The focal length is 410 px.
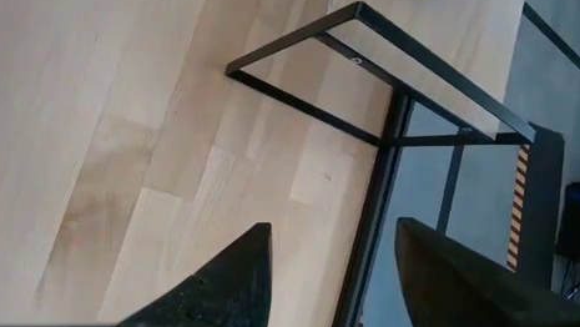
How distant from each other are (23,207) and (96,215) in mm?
50

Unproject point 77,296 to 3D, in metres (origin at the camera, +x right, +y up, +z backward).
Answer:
(-0.166, -0.104, -0.312)

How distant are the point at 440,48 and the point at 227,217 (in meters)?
0.233

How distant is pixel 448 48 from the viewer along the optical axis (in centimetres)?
31.6

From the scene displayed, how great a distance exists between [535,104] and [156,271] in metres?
2.465

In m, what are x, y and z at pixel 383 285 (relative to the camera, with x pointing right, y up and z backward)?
(0.386, -0.503, -1.659)

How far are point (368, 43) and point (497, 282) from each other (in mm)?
211

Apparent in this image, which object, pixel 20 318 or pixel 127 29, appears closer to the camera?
pixel 20 318

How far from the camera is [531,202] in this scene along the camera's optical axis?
223.8 centimetres

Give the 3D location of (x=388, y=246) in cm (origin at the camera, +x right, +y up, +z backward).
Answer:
(40.8, -34.4, -166.8)

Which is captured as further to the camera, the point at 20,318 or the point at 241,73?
the point at 241,73

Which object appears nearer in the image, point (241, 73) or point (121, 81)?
point (121, 81)

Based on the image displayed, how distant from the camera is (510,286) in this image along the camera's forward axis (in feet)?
0.217

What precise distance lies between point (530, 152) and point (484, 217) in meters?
0.528

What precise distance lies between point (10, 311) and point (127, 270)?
8.3cm

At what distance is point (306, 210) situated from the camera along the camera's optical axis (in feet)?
1.393

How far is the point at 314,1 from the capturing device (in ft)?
1.399

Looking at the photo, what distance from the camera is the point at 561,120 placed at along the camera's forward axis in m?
2.417

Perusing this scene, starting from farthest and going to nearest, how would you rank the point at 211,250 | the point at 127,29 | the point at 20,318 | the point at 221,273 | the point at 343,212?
the point at 343,212 > the point at 211,250 > the point at 127,29 > the point at 20,318 > the point at 221,273

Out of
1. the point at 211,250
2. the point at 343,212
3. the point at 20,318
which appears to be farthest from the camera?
the point at 343,212

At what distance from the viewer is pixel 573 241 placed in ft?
7.779

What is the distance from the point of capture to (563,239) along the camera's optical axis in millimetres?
2415

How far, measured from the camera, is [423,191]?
177.6cm
